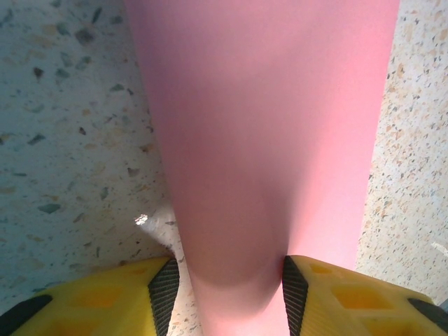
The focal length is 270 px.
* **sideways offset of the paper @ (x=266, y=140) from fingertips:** right: 11 mm
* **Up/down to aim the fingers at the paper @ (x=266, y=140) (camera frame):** up
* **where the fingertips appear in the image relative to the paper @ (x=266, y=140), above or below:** below
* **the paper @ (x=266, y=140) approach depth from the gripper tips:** 11 mm
